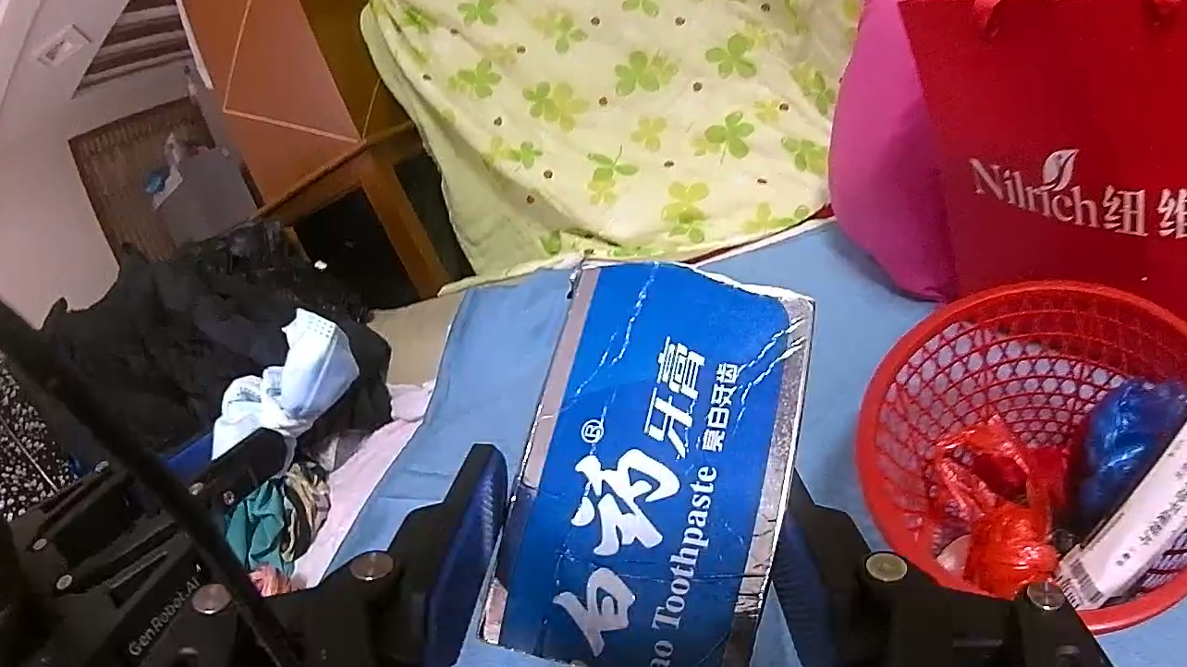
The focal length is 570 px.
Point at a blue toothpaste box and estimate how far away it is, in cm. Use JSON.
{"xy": [655, 473], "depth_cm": 10.1}
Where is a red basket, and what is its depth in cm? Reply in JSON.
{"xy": [1035, 353], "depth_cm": 32.3}
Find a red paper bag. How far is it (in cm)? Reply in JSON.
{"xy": [1035, 94], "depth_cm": 29.6}
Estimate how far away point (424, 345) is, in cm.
102.4
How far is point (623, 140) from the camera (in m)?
1.15
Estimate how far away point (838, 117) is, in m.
0.74
